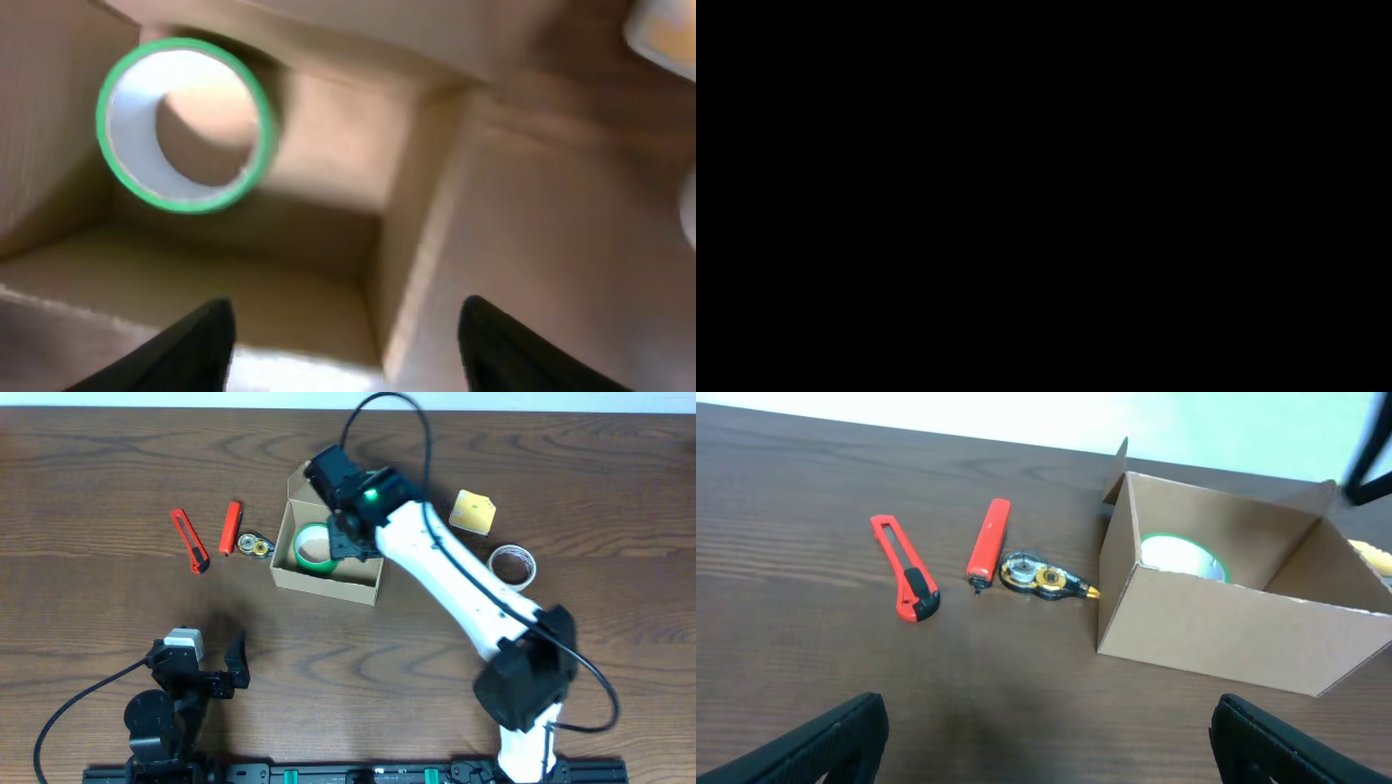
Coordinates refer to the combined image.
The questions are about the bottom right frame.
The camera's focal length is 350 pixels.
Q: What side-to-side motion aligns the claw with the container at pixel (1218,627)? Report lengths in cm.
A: Right 12.2 centimeters
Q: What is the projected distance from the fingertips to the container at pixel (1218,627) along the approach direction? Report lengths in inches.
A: About 5.6 inches
